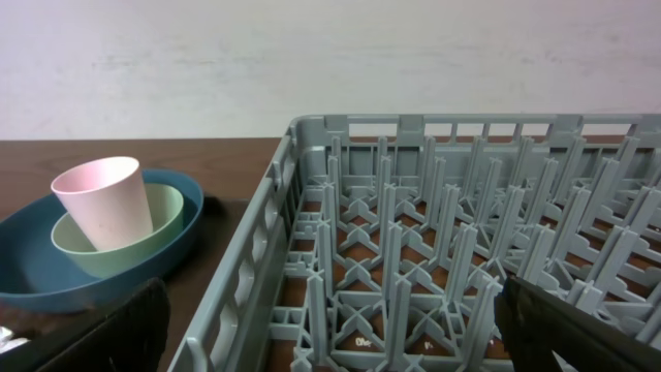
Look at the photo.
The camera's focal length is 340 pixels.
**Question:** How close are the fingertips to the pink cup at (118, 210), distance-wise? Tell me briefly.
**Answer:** About 11.5 in from the pink cup at (118, 210).

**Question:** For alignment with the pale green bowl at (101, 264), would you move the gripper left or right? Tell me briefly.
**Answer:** Left!

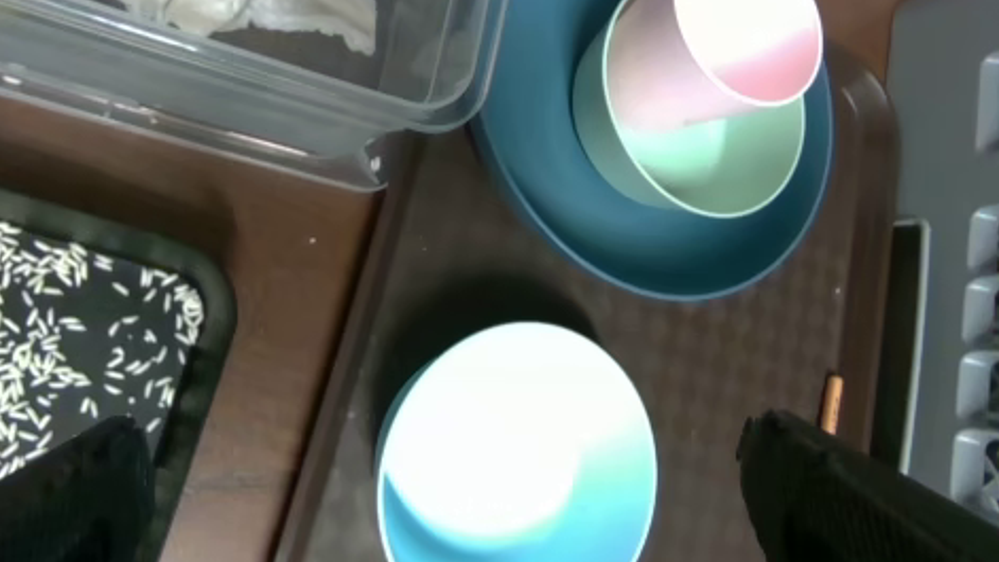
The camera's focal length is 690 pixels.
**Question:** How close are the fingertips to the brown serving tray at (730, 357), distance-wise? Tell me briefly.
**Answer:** About 12.5 in from the brown serving tray at (730, 357).

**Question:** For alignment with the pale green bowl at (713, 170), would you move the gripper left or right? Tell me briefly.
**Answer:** Right!

